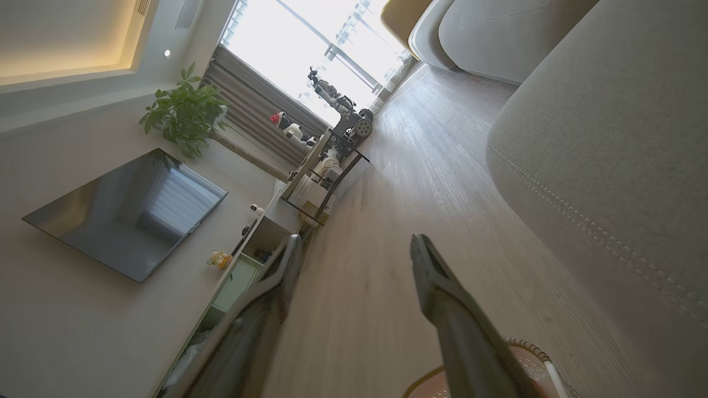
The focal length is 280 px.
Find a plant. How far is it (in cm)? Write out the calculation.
Position in the image: (185, 116)
Endpoints: (165, 138), (213, 84)
Apparent size = sqrt((213 - 165)^2 + (138 - 84)^2) = 72 px
Actual size: about 90.6 cm
Distance = focal length * actual size / apparent size = 280 * 90.6 / 72 = 352.3 cm
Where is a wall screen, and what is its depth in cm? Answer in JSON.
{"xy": [128, 215], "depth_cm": 213.6}
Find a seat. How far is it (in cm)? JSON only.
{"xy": [608, 139], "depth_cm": 22.4}
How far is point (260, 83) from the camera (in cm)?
387.8
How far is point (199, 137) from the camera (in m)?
3.37
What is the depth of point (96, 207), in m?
2.05
